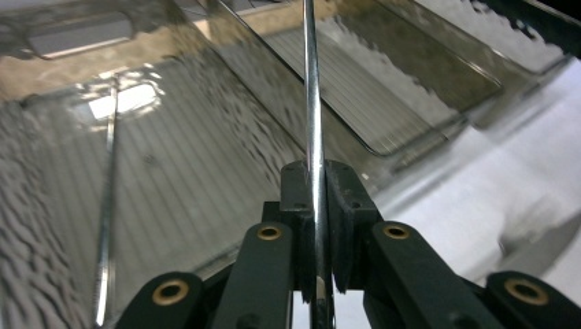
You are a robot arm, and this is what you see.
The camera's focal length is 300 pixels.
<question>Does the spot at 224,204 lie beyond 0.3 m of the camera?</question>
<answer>No.</answer>
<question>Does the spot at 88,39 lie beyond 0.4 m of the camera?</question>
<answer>No.</answer>
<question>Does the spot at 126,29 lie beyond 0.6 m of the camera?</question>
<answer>No.</answer>
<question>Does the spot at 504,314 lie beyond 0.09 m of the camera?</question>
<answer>No.</answer>
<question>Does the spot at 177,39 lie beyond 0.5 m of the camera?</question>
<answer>No.</answer>
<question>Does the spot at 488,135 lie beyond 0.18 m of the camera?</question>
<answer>Yes.</answer>
